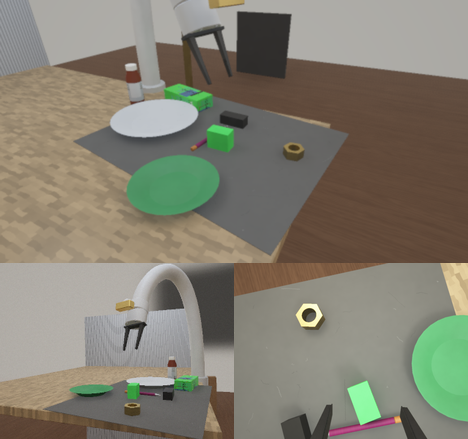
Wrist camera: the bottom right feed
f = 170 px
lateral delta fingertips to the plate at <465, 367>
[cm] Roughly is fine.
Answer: 17 centimeters to the right.
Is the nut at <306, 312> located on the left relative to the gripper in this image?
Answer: Yes.
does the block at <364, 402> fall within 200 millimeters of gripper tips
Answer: Yes.
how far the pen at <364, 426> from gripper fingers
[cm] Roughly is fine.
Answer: 16 centimeters.
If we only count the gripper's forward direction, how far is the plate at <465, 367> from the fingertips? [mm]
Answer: 147 millimeters.
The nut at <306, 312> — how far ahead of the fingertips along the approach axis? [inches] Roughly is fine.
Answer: 8 inches.
